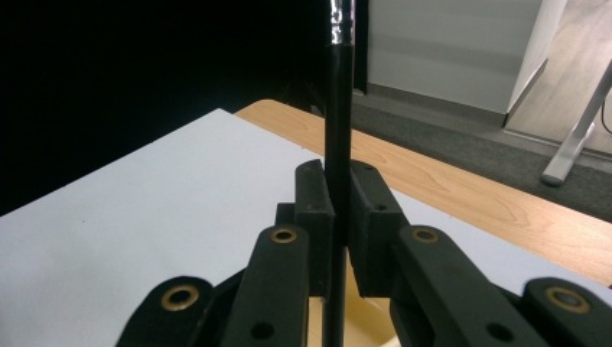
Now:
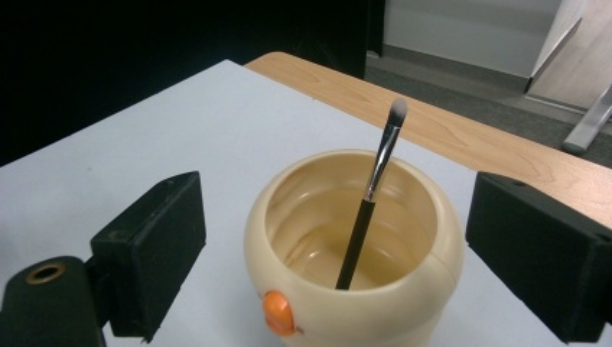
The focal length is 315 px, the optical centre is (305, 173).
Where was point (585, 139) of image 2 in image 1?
[562, 171]
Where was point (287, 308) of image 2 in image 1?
out of view
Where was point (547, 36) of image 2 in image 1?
[518, 76]
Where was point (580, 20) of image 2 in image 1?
[547, 61]
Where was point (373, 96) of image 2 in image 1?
[358, 142]
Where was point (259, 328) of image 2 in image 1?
out of view
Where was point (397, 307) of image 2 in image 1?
out of view
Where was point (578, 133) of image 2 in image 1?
[554, 165]
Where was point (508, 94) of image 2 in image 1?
[487, 129]
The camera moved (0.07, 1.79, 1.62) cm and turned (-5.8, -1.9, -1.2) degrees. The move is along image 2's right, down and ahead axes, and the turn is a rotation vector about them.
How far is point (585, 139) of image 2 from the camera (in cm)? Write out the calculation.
In image 1: (562, 171)
Lens distortion: small
With the camera's turn undone = (562, 171) rotated by (5.8, 1.9, 1.2) degrees = (582, 144)
Shift in y = 144 − 139 = 5 px, too small to triangulate
Depth by eye ≈ 110.6 cm
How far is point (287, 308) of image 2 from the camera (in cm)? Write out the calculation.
In image 1: out of view, so can't triangulate
Depth by eye ≈ 12.2 cm
